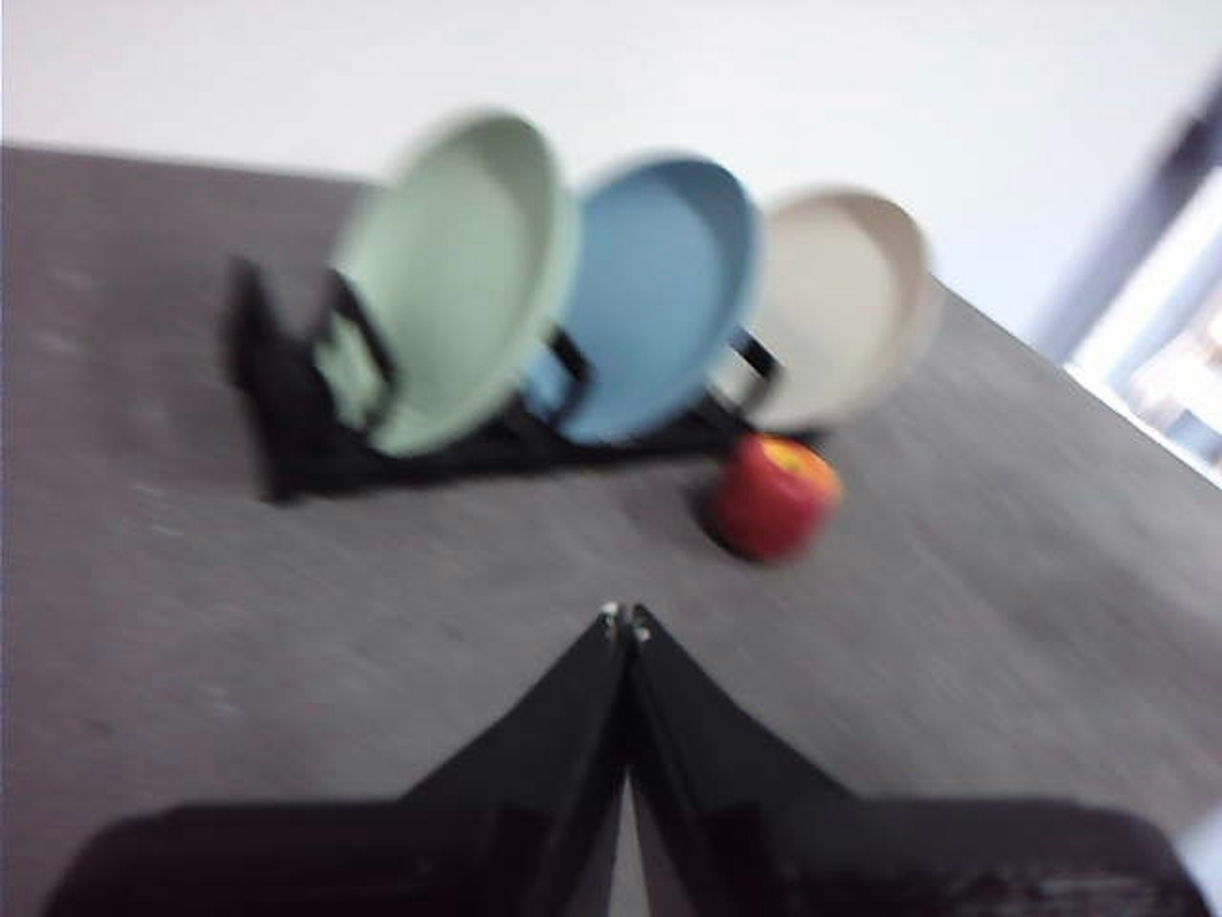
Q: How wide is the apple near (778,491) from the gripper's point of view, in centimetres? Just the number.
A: 6.8
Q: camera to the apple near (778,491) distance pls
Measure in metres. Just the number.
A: 0.509
